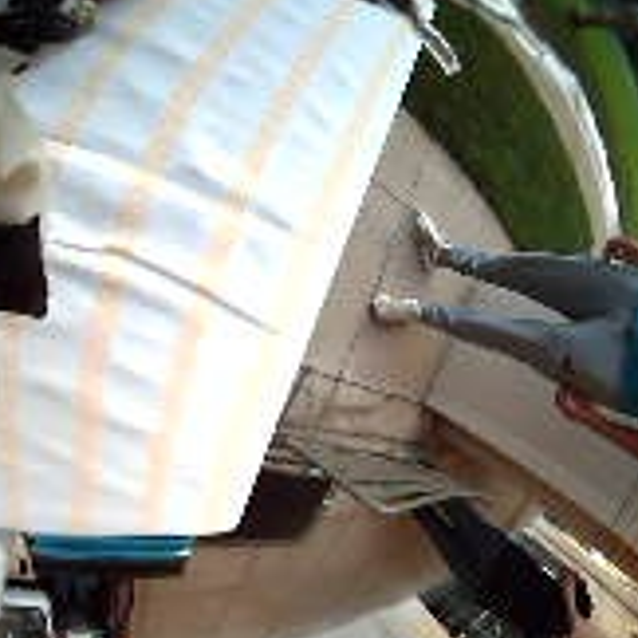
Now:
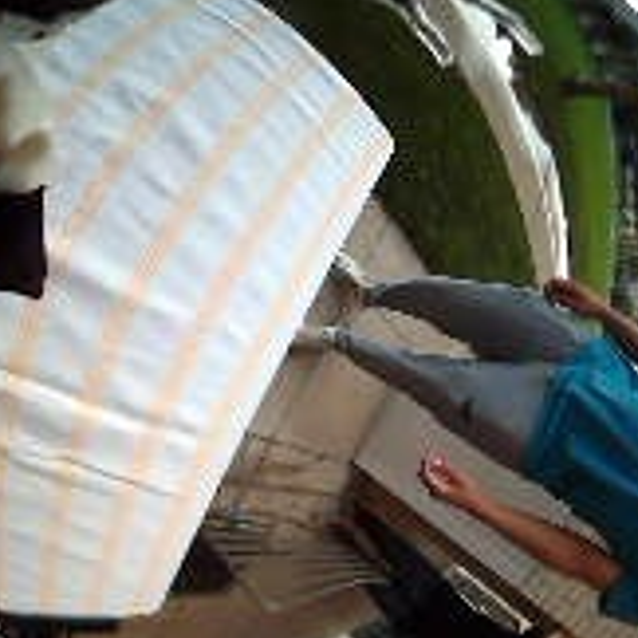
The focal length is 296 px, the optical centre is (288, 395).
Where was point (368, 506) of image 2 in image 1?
[444, 449]
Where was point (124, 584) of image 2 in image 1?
[191, 481]
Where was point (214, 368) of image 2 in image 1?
[307, 149]
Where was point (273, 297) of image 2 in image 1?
[361, 90]
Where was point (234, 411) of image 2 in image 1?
[333, 210]
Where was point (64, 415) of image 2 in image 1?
[120, 187]
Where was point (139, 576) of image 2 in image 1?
[213, 467]
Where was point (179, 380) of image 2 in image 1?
[266, 155]
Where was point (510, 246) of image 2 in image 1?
[558, 170]
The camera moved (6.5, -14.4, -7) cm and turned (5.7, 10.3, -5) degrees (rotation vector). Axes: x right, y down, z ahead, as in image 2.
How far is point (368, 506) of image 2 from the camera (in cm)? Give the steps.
In image 1: (444, 449)
Lens distortion: too large to triangulate
Depth by eye ≈ 197.3 cm
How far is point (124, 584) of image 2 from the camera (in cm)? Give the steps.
In image 1: (191, 481)
Lens distortion: too large to triangulate
Depth by eye ≈ 30.2 cm
